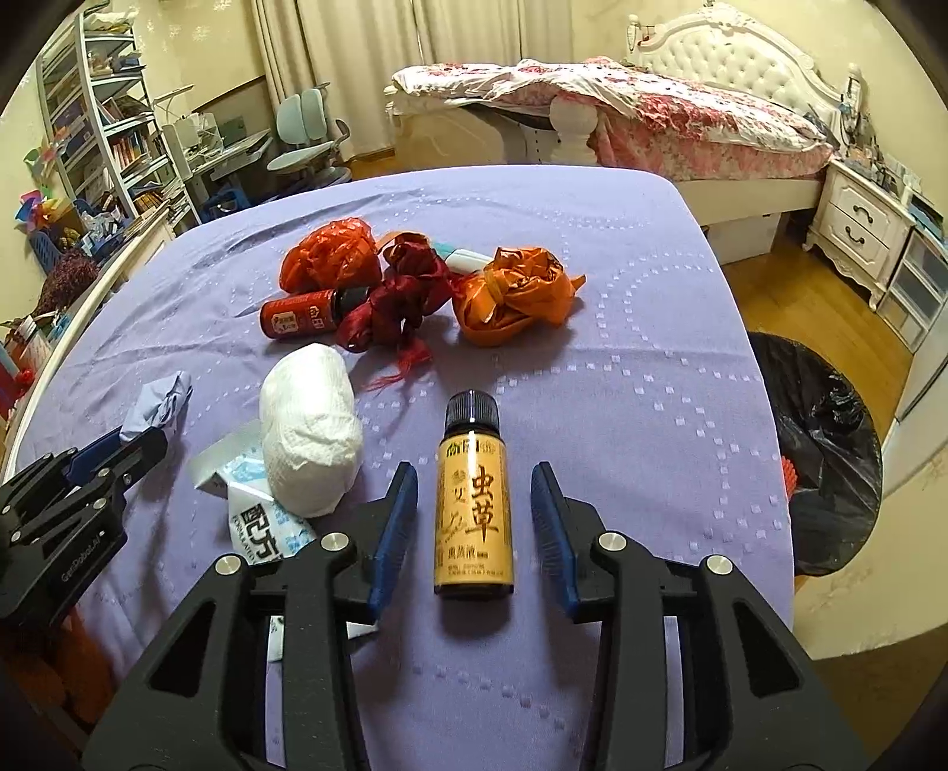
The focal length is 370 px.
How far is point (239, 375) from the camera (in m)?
0.187
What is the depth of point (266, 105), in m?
1.757
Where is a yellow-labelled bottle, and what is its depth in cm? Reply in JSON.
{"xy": [473, 505], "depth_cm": 10.2}
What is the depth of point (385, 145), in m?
2.380
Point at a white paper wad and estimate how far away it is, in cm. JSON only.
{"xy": [311, 433], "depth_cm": 10.8}
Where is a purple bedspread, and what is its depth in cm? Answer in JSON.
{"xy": [640, 368], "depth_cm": 14.9}
